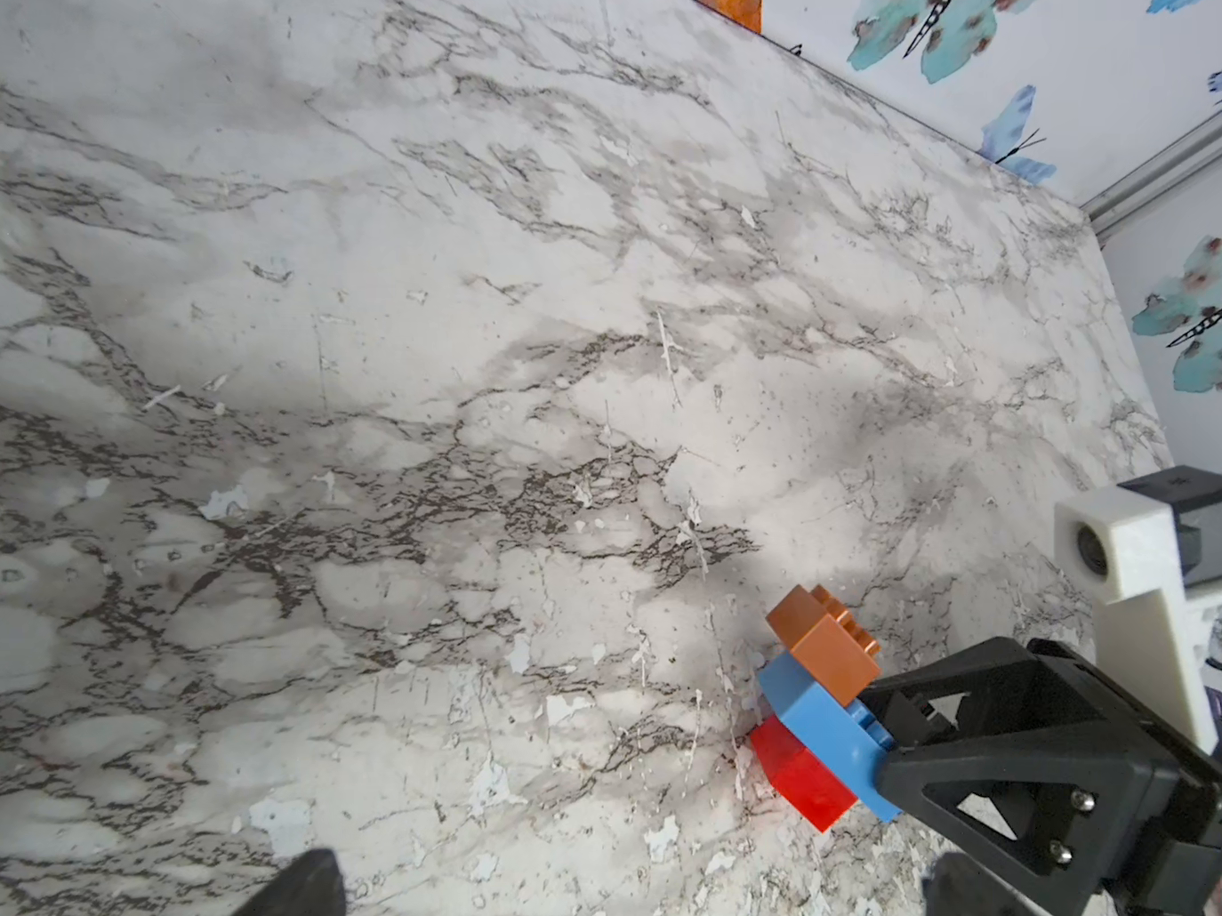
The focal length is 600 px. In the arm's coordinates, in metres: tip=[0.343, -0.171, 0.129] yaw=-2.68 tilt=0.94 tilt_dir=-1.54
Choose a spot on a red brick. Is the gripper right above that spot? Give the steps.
Red brick: at (799, 773)
Spot straight below the gripper: (447, 825)
Gap right in the picture ≈ 0.122 m
Gap up in the picture ≈ 0.014 m
Picture right, in the arm's axes = (cos(yaw), sin(yaw)) = (cos(-2.68), sin(-2.68)) = (-0.895, -0.445)
Picture up, in the arm's axes = (-sin(yaw), cos(yaw)) = (0.445, -0.895)
Move = gap right · picture right + gap up · picture up = 0.122 · (-0.895, -0.445) + 0.014 · (0.445, -0.895) = (-0.103, -0.067) m
Goal = tip + move = (0.343, -0.171) + (-0.103, -0.067) = (0.240, -0.238) m
Length of the move = √((-0.103)² + (-0.067)²) = 0.123 m
Lined up (within 0.02 m)? 0.123 ≥ 0.02, so no
